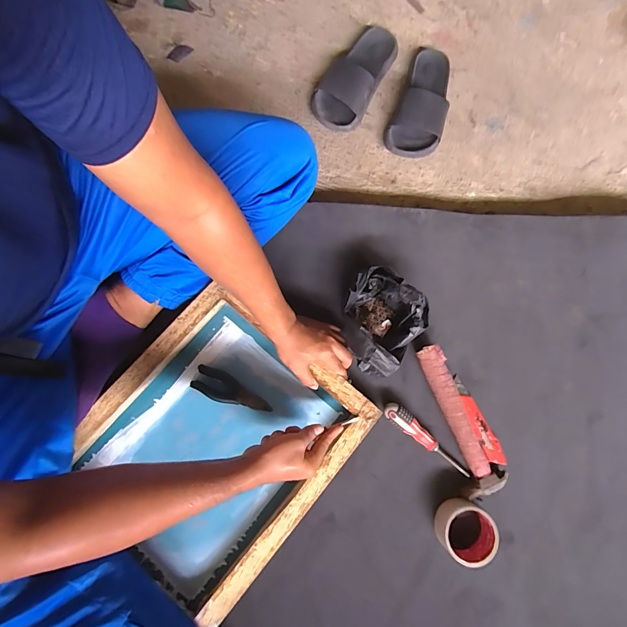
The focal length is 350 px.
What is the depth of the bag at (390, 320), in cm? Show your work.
Edges: (385, 267), (385, 377)
Real size across the line of sight ≈ 19.1 cm
Apparent size = 377 − 267 = 110 px
Depth = focal length × real size ÷ apparent size = 350 × 19.1 ÷ 110 = 60.8 cm
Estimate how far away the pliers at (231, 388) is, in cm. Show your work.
Edges: (199, 373), (272, 409)
Real size across the line of sight ≈ 14.5 cm
Apparent size = √((272 − 199)² + (409 − 373)²) = 81 px
Depth = focal length × real size ÷ apparent size = 350 × 14.5 ÷ 81 = 62.7 cm
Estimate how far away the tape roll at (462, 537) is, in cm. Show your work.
Edges: (466, 499), (466, 567)
Real size across the line of sight ≈ 11.0 cm
Apparent size = 567 − 499 = 68 px
Depth = focal length × real size ÷ apparent size = 350 × 11.0 ÷ 68 = 56.6 cm
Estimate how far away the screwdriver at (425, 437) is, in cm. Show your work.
Edges: (386, 404), (470, 477)
Real size across the line of sight ≈ 19.6 cm
Apparent size = √((470 − 386)² + (477 − 404)²) = 111 px
Depth = focal length × real size ÷ apparent size = 350 × 19.6 ÷ 111 = 61.8 cm
